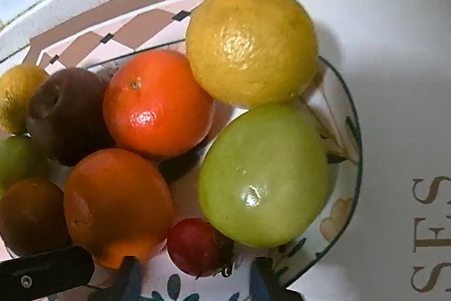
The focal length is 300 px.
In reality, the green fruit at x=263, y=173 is 0.055 m wide.
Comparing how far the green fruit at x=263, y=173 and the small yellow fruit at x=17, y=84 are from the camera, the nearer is the green fruit.
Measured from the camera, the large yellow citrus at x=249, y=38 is 0.105 m away.
